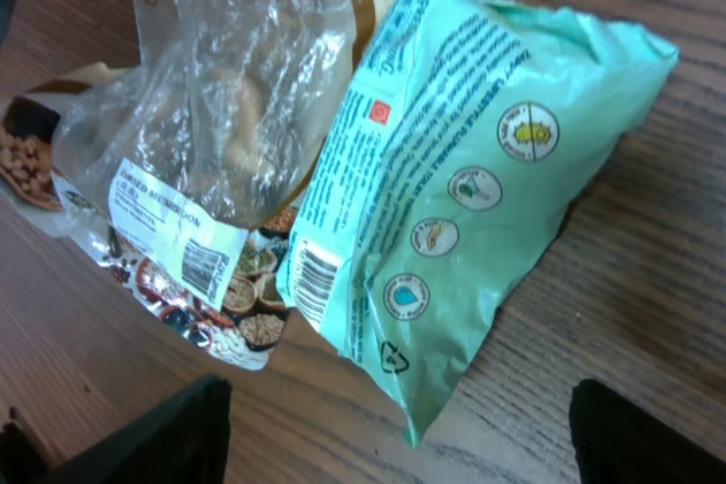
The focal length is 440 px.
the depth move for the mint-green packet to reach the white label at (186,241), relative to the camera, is farther
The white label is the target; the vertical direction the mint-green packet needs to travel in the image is down.
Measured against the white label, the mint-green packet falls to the right in the image.
